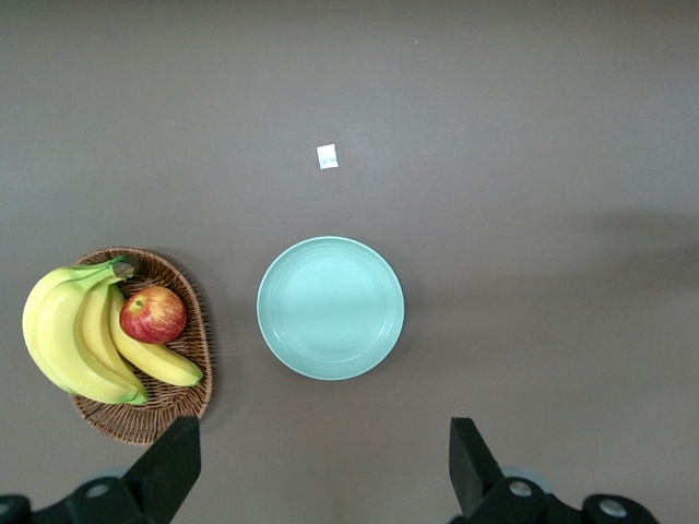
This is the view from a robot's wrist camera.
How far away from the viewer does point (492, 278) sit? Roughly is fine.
23 inches
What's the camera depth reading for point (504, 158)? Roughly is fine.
22 inches
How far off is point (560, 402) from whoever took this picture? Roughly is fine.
24 inches
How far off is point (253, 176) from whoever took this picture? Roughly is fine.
22 inches
